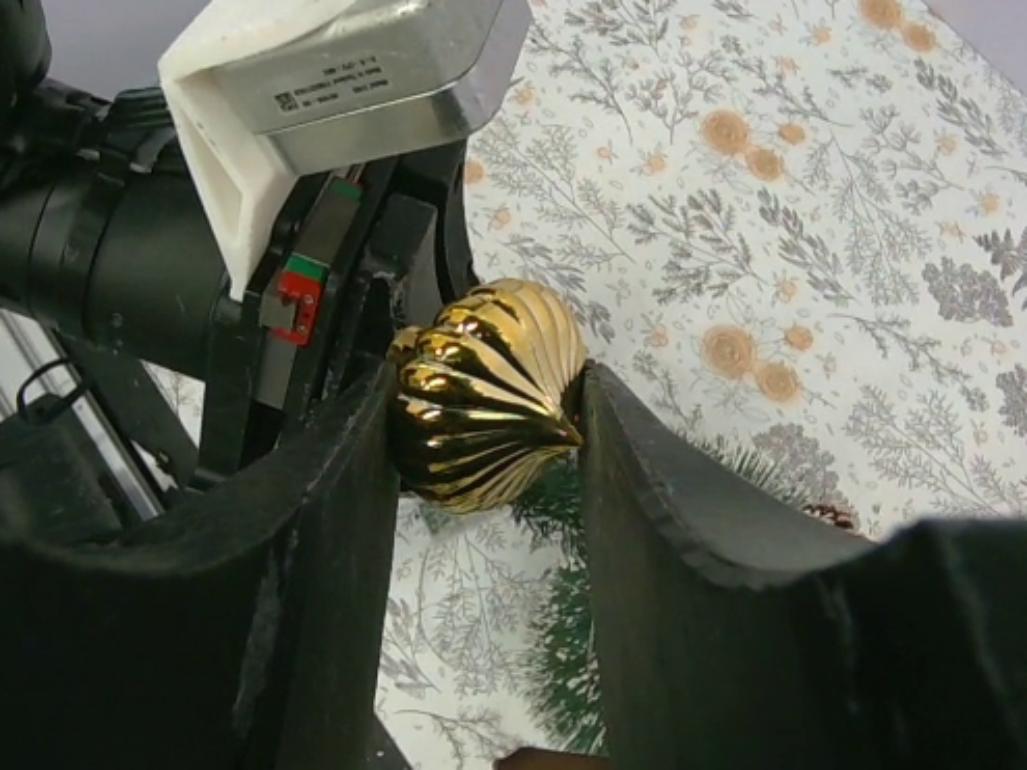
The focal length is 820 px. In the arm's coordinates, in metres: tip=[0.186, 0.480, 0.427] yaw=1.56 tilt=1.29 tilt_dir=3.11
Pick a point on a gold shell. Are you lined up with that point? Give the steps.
Gold shell: pixel (478, 422)
Where the gripper would land, going straight down: (483, 386)
Error right in the image: about -0.002 m
Error up in the image: about -0.009 m
Image right, in the arm's axes = (cos(yaw), sin(yaw)) = (cos(1.56), sin(1.56)) = (0.011, 1.000)
Image up, in the arm's axes = (-sin(yaw), cos(yaw)) = (-1.000, 0.011)
Move = error right * image right + error up * image up = -0.002 * (0.011, 1.000) + (-0.009) * (-1.000, 0.011) = (0.009, -0.002) m
Goal = tip + move = (0.186, 0.480) + (0.009, -0.002) = (0.195, 0.478) m
Distance to move = sqrt(0.009^2 + (-0.002)^2) = 0.009 m
Lined up (within 0.02 m)? 0.009 < 0.02, so yes
